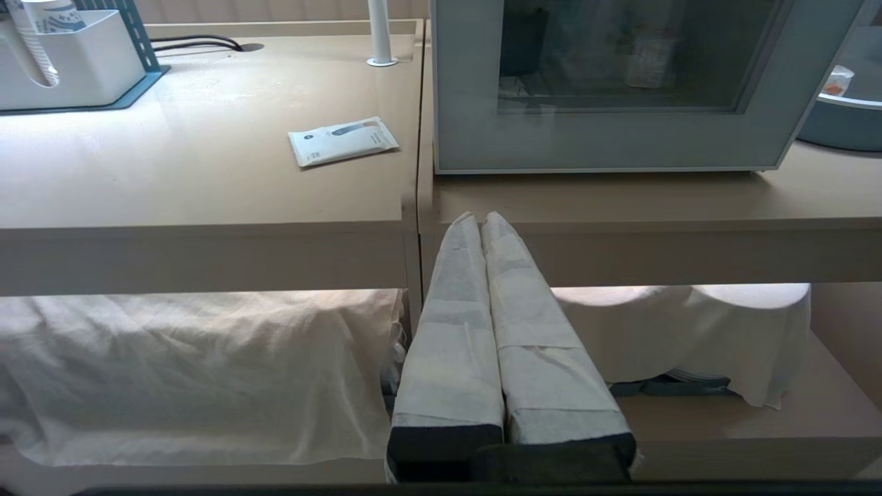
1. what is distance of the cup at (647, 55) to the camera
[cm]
Its depth is about 41.6 cm.
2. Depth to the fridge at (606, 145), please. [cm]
Somewhere near 47.3 cm.
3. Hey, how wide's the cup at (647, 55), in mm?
It's about 41 mm across.
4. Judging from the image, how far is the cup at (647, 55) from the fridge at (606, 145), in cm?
They're about 9.2 cm apart.
